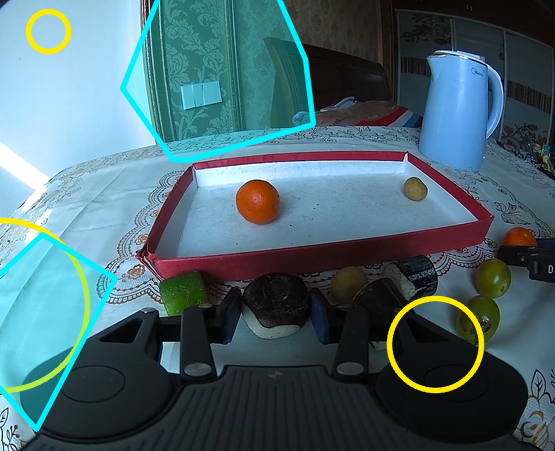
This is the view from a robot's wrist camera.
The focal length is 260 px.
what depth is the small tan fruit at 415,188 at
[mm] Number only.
274

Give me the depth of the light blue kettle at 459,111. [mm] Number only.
351

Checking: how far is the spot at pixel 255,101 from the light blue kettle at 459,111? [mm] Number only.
974

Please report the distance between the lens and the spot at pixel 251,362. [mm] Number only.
138

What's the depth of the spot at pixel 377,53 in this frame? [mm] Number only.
2083

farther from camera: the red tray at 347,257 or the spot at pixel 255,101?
spot at pixel 255,101

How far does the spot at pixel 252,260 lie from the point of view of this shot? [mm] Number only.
176

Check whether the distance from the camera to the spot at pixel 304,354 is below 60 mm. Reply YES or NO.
NO.

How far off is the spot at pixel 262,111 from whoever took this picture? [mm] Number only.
1187

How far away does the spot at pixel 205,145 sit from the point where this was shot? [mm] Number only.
532

